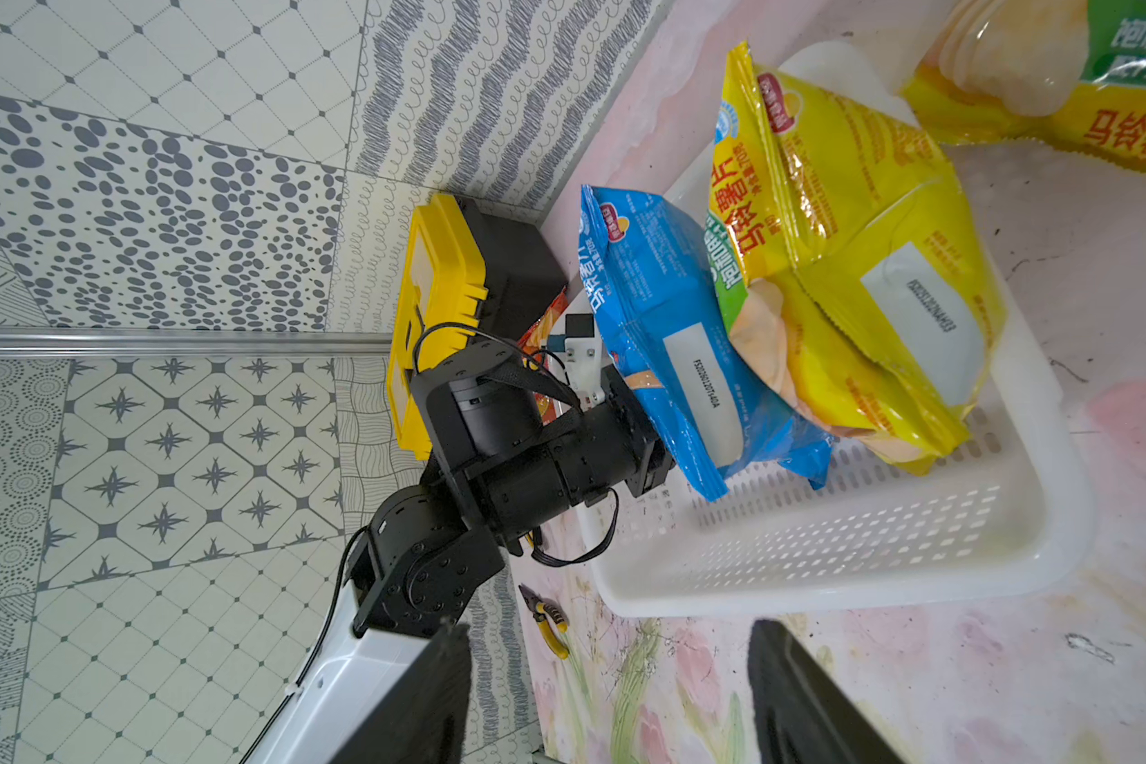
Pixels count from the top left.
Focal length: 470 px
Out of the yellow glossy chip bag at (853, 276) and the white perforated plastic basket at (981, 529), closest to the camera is the yellow glossy chip bag.
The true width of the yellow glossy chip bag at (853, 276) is 0.11 m.
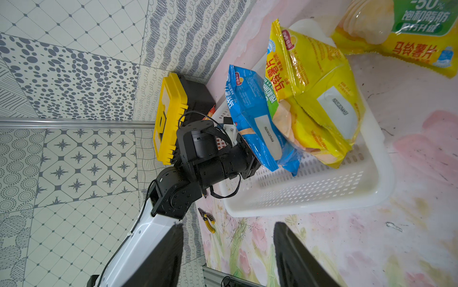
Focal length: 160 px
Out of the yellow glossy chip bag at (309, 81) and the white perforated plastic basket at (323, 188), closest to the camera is the yellow glossy chip bag.
